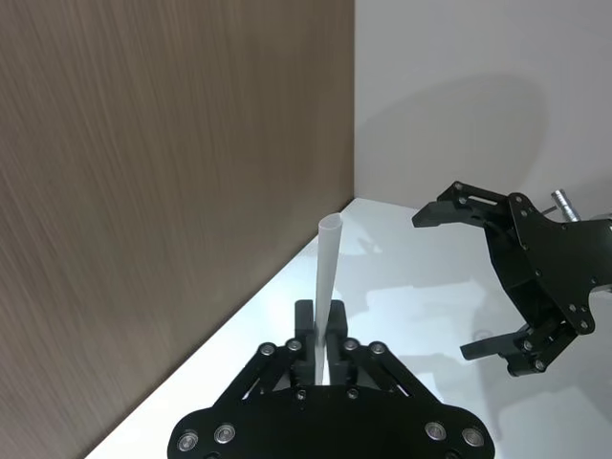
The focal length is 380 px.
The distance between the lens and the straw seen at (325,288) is 6.1 inches.
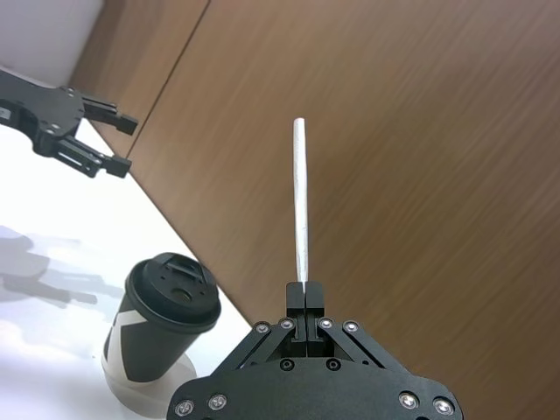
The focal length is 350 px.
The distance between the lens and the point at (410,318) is 15.2 inches.
